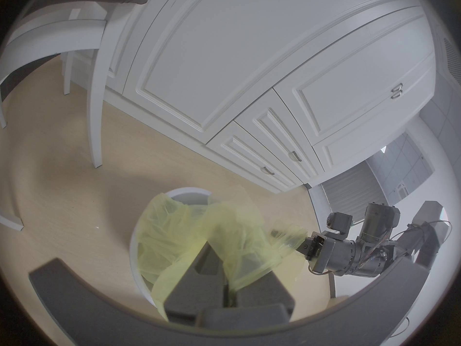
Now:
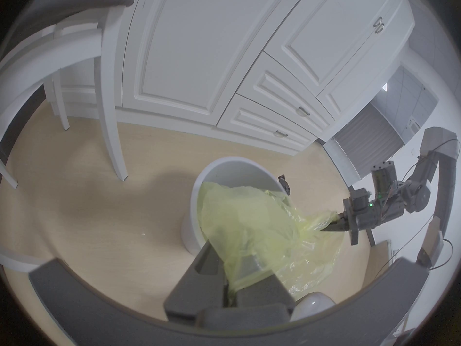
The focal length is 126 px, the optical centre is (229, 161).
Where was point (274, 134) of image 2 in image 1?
[261, 169]
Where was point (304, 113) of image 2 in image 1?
[296, 158]
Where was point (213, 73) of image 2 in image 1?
[217, 94]
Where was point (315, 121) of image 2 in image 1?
[305, 168]
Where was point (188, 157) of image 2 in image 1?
[167, 166]
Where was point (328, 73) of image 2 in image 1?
[331, 126]
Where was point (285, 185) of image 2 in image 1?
hidden
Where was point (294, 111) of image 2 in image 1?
[287, 154]
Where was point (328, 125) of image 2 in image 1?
[317, 175]
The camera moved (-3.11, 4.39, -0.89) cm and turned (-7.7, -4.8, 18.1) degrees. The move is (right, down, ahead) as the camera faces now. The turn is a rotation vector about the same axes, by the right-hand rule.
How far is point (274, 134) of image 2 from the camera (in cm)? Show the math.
Same point in image 1: (261, 169)
Lens distortion: small
Without the rotation = (261, 169) rotated by (7.7, 4.8, -18.1) degrees = (271, 140)
Shift in y = 140 - 134 = 6 px, too small to triangulate
Depth ~ 71.3 cm
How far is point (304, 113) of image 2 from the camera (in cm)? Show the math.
Same point in image 1: (296, 158)
Lens distortion: too large to triangulate
Depth ~ 59.7 cm
